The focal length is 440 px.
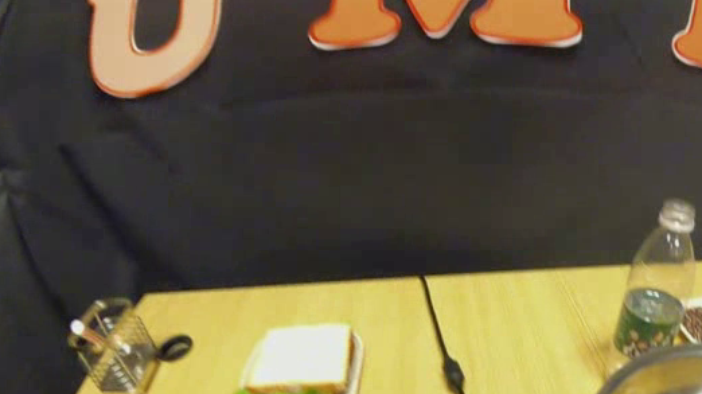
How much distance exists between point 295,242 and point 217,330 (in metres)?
0.180

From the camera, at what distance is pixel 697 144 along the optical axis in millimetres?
465

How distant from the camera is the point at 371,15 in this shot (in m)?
0.479

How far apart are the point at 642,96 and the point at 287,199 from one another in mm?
499

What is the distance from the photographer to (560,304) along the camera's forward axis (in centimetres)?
49.5

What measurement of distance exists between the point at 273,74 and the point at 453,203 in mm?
312

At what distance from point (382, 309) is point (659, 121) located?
0.478 m

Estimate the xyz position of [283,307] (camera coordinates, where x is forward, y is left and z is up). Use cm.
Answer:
(59.3, 10.3, -16.9)

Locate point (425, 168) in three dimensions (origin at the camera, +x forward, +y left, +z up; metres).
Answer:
(0.550, -0.094, 0.041)

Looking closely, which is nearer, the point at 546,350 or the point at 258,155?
the point at 546,350

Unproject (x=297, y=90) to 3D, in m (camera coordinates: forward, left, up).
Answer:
(0.534, 0.075, 0.152)

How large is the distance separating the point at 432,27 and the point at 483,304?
40.4cm

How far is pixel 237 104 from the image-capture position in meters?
0.552

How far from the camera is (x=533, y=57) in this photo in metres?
0.467

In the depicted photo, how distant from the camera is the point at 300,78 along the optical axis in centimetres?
52.6

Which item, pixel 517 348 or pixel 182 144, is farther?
pixel 182 144

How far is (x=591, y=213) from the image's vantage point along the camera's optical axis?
1.780 feet

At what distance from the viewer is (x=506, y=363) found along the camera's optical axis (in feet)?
1.345

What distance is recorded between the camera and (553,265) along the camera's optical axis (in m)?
0.592

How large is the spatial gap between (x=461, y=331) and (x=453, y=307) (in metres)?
0.057

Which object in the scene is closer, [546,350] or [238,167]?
[546,350]
